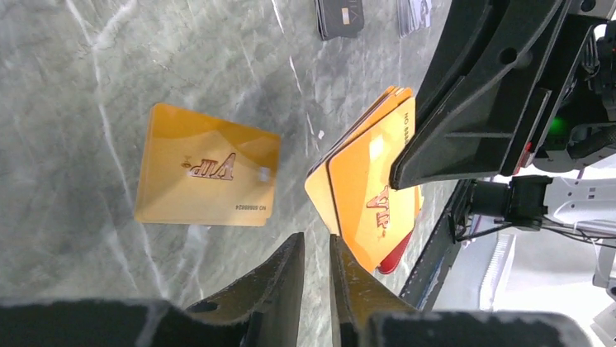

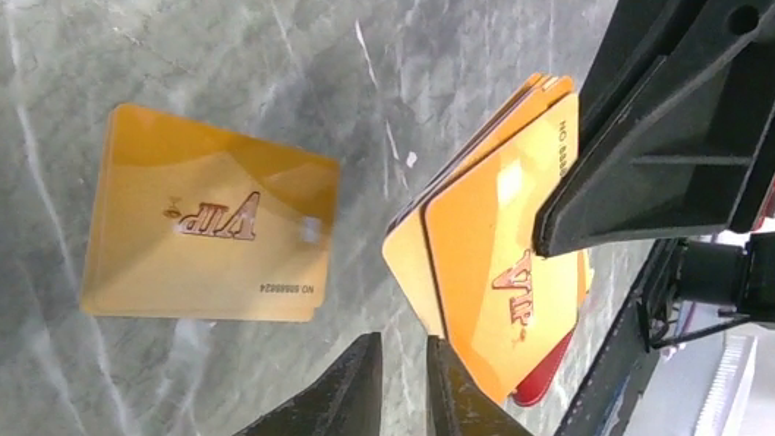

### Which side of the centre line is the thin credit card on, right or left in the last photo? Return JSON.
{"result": "left"}

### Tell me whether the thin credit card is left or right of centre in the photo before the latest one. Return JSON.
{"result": "left"}

